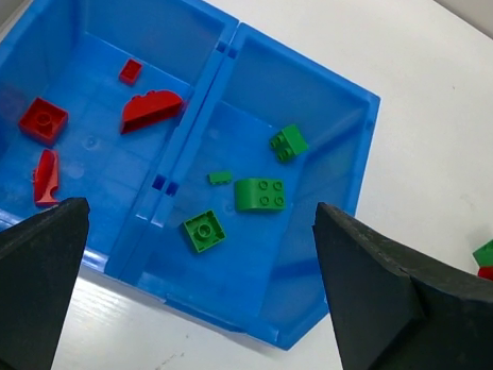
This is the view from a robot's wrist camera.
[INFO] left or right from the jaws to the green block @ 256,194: right
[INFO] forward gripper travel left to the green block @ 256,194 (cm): 16.0
